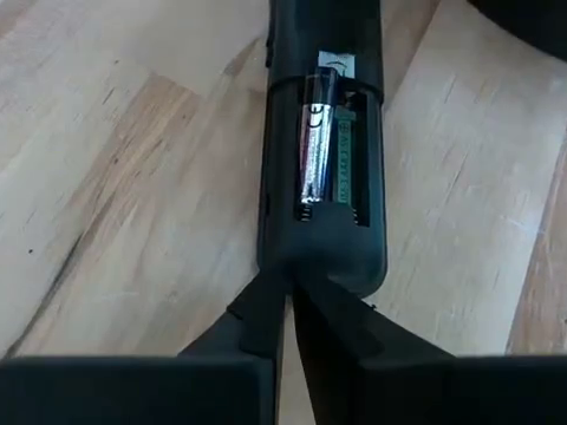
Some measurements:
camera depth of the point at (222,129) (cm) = 13.9
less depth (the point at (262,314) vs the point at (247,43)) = point at (262,314)
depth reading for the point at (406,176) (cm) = 14.5
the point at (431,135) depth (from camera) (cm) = 15.3
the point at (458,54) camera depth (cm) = 16.9
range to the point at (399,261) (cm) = 13.3
